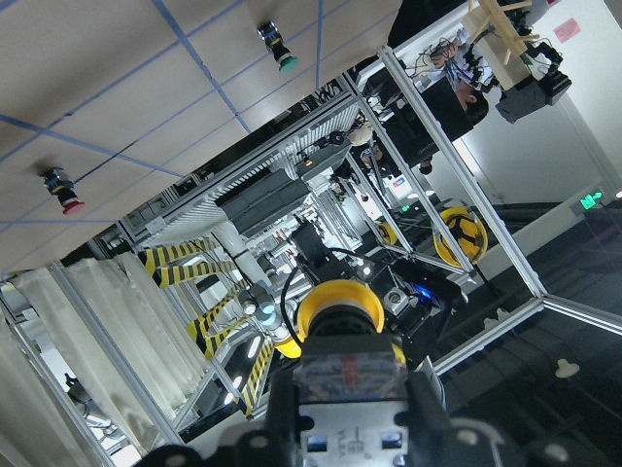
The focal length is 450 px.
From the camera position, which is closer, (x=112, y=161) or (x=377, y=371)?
(x=377, y=371)

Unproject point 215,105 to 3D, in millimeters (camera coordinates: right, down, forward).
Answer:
(-215, -284, 987)

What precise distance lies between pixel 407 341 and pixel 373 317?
0.636 feet

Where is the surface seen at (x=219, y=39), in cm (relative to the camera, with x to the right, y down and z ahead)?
(-15.1, -31.3, 72.0)

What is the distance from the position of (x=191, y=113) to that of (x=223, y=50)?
0.22 m

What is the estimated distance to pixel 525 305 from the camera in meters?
1.40

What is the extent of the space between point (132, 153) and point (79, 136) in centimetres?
20.9

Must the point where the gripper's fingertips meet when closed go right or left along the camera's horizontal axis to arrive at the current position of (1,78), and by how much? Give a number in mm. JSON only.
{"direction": "left", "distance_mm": 360}

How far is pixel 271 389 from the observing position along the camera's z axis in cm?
14.3

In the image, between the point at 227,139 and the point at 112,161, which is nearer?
the point at 112,161

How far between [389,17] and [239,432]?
4.053 feet

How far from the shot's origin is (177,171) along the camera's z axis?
51.10 inches

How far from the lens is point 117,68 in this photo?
0.62 meters

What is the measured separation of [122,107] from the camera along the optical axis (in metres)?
0.74

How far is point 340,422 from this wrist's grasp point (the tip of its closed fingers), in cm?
2.8

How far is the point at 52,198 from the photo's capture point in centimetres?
91.1

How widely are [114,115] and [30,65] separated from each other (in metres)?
0.23

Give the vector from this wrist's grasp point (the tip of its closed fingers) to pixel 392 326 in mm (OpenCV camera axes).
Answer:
(51, 16, 205)

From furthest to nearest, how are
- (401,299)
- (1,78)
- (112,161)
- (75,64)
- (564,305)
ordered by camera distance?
(564,305) → (112,161) → (75,64) → (1,78) → (401,299)

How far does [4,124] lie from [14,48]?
0.15 m

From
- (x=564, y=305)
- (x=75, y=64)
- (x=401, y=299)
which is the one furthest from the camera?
(x=564, y=305)

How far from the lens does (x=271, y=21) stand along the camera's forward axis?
2.534 feet

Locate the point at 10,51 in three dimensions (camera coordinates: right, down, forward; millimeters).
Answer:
(-317, -192, 468)

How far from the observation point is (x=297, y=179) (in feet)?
7.25

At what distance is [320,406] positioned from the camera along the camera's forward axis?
13.3cm

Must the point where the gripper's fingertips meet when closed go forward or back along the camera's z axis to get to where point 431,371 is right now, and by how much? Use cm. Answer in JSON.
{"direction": "forward", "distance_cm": 32.6}

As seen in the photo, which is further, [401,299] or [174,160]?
[174,160]
